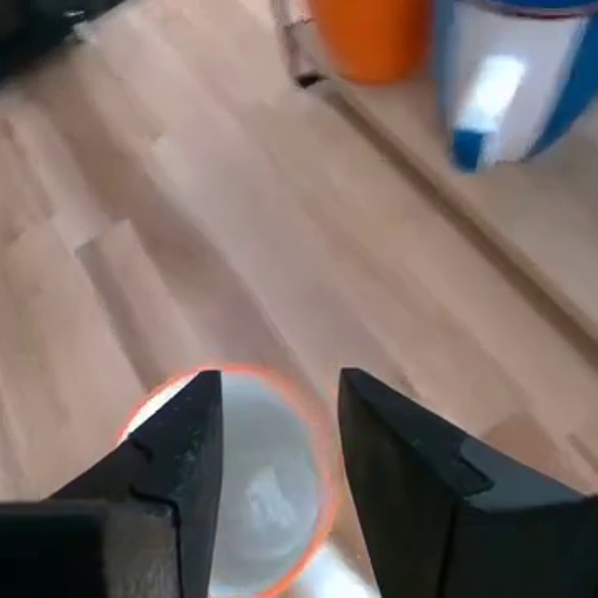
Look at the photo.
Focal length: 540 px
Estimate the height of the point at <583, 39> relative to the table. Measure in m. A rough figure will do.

It's 0.14 metres up.

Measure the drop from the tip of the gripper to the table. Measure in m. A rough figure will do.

The drop is 0.19 metres.

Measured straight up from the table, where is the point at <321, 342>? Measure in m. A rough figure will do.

Its height is 0.00 metres.

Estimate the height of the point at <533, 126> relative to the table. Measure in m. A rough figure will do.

It's 0.09 metres up.

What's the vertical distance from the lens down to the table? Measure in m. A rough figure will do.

It's 0.30 metres up.

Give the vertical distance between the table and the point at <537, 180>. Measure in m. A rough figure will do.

It's 0.04 metres up.

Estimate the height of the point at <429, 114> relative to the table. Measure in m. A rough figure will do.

Its height is 0.04 metres.

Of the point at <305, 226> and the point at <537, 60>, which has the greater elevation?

It's the point at <537, 60>.

